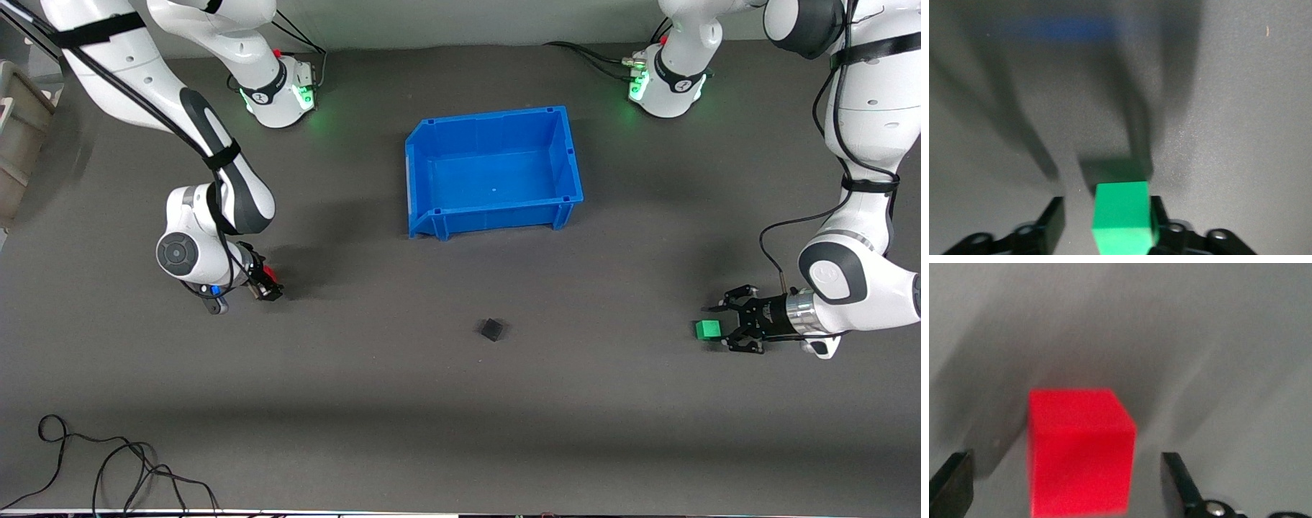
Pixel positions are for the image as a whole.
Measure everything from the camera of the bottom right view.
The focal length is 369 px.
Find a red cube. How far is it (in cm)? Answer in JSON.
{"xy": [1080, 453], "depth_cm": 12.1}
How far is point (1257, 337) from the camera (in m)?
0.169
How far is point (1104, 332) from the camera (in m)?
0.154
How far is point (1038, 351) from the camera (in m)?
0.150
